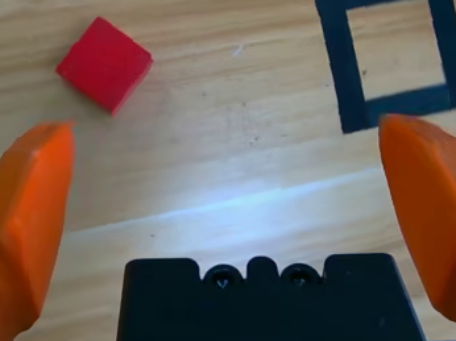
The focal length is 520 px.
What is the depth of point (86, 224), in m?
0.32
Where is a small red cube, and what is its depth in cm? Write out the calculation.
Pixel: (107, 65)
Edge pixels: (76, 42), (135, 87)
Span in the image = √((135 − 76)² + (87 − 42)²) = 74 px
Real span ≈ 4.1 cm
Distance = focal length × real span ÷ span in the image = 520 × 4.1 ÷ 74 = 28.8 cm
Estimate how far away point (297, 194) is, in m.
0.34
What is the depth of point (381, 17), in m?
0.36
